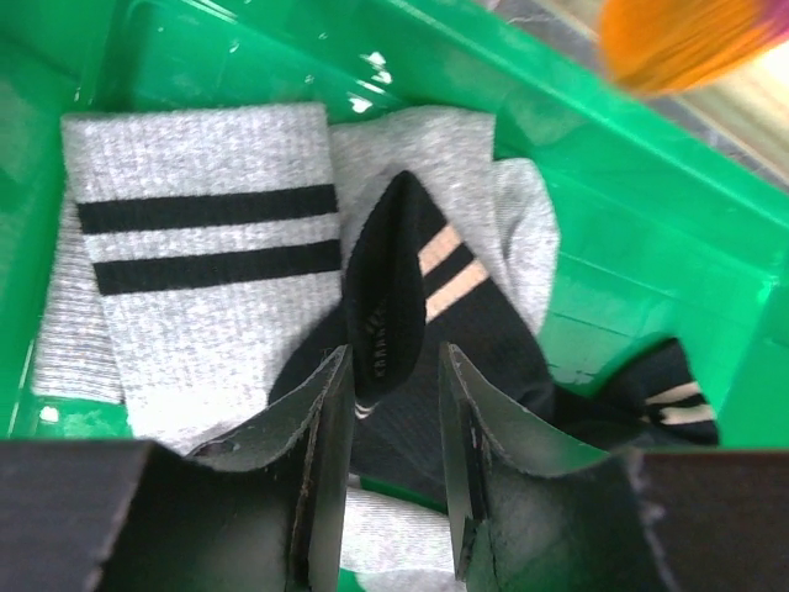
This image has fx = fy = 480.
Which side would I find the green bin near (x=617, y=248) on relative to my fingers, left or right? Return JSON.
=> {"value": "right"}
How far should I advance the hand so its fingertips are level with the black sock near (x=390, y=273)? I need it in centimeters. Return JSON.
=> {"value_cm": 2.9}
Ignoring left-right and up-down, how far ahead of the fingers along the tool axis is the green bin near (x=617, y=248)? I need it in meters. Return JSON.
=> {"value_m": 0.082}
